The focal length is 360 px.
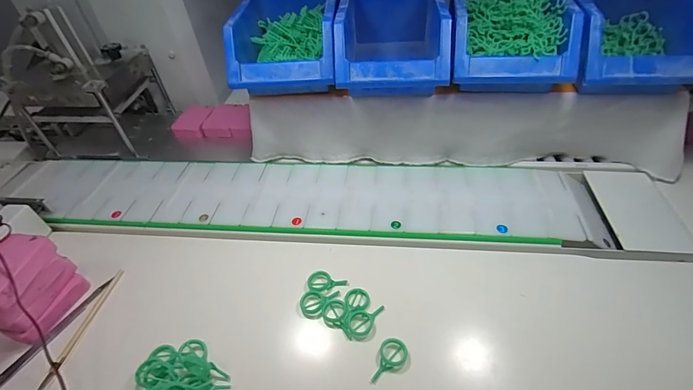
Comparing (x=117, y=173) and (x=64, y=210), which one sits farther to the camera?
(x=117, y=173)

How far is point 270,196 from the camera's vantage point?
1.499ft

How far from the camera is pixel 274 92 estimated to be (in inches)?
17.57

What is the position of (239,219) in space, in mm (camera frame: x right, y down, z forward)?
(-128, 29, 435)

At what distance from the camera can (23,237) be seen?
349 millimetres

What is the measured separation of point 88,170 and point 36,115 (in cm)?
11.5

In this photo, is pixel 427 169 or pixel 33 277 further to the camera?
pixel 427 169

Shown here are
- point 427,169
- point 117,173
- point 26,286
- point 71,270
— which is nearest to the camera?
point 26,286

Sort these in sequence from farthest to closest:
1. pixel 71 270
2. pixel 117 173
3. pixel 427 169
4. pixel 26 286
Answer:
pixel 117 173, pixel 427 169, pixel 71 270, pixel 26 286

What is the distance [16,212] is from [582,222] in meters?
0.636

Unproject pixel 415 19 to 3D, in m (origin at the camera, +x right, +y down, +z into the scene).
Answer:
(0.094, -0.237, 0.493)

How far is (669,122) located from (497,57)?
216 mm

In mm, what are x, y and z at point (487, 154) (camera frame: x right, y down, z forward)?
(185, -53, 469)

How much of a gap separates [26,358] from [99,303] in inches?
2.72

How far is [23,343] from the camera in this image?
0.342 metres

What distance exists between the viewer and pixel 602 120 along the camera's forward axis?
420 millimetres

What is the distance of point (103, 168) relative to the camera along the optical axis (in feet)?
1.764

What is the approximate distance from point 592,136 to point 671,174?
0.354 feet

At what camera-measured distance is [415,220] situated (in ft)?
1.339

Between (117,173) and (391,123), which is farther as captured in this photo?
(117,173)

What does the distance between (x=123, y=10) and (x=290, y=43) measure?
0.958ft

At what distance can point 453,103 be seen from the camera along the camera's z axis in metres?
0.427

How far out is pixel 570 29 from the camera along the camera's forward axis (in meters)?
0.364
